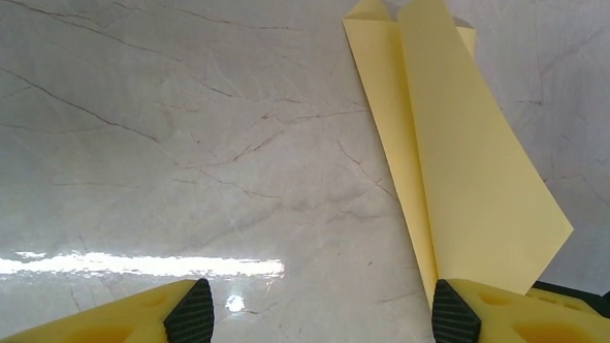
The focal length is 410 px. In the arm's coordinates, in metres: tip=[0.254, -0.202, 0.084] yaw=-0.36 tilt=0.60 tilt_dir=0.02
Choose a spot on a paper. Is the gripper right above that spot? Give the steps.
Paper: at (517, 230)
Where the gripper would land: (220, 206)
Offset right in the image: about 0.097 m
Offset up in the image: about -0.013 m
Image right, in the arm's axes = (cos(yaw), sin(yaw)) = (cos(-0.36), sin(-0.36)) = (0.936, -0.352)
Image up, in the arm's axes = (-sin(yaw), cos(yaw)) = (0.352, 0.936)
Move = offset right * image right + offset up * image up = 0.097 * (0.936, -0.352) + (-0.013) * (0.352, 0.936) = (0.086, -0.046) m
New position = tip + move = (0.254, -0.202) + (0.086, -0.046) = (0.340, -0.248) m
Distance to move = sqrt(0.086^2 + (-0.046)^2) = 0.098 m
Lined up (within 0.02 m)? 0.098 >= 0.02, so no
